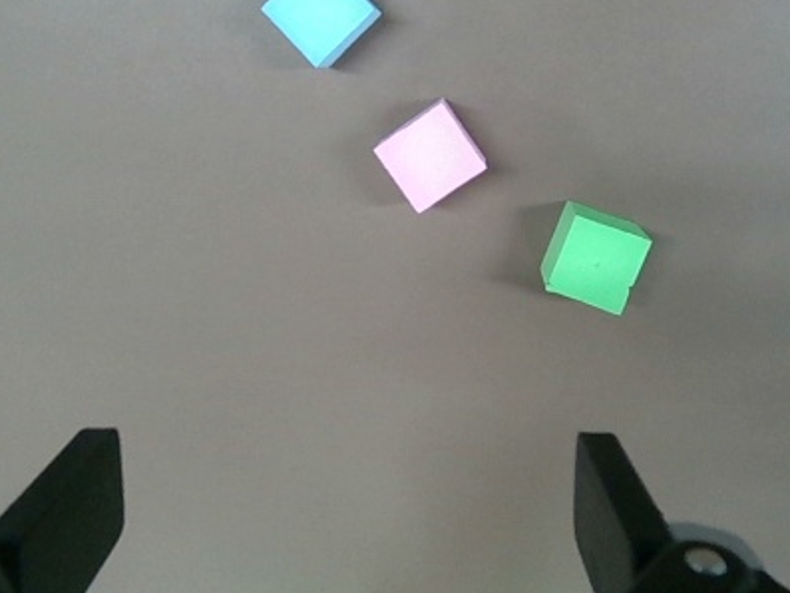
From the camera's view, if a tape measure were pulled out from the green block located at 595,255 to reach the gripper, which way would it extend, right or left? Left
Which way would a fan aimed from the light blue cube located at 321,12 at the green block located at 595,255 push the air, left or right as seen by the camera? Right
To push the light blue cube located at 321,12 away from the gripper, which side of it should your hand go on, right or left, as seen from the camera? Right
